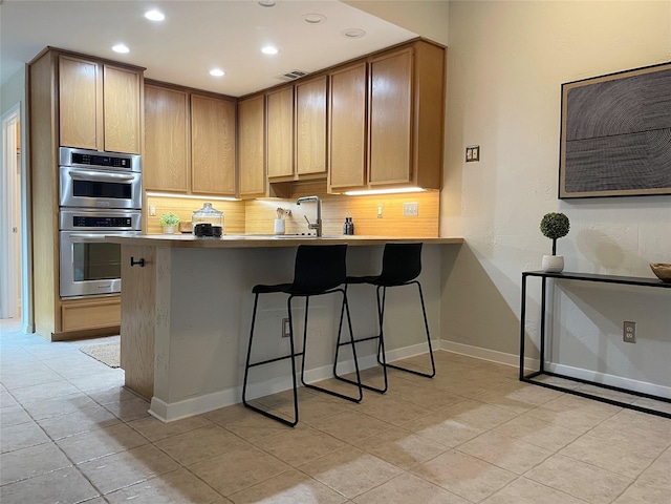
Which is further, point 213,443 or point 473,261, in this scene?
point 473,261

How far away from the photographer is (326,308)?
3.29m

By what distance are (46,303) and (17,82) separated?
2.22 metres

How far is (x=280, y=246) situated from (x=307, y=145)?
2325 millimetres

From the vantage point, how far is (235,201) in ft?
20.1

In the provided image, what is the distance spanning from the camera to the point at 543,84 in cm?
348

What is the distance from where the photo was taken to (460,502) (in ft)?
6.00

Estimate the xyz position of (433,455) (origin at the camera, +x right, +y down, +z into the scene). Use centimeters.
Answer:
(44, 90, 221)

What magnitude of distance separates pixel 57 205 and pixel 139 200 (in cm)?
69

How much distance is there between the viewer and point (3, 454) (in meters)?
2.17

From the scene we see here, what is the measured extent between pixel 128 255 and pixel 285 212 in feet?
9.27

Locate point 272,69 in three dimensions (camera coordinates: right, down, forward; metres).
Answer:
(-0.59, -1.70, 4.65)

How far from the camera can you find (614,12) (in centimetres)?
312

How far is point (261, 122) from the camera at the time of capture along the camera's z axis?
540cm

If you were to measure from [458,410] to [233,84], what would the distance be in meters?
3.95

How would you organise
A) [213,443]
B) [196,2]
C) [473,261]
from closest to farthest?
1. [213,443]
2. [196,2]
3. [473,261]

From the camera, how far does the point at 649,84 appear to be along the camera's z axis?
9.62ft

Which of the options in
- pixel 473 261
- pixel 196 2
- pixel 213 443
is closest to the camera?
pixel 213 443

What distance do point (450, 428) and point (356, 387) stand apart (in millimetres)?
769

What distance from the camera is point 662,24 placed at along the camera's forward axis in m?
2.93

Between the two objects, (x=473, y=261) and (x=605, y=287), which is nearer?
(x=605, y=287)

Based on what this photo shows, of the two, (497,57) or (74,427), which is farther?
(497,57)

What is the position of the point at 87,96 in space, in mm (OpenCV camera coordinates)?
(-2162, -1357, 4328)
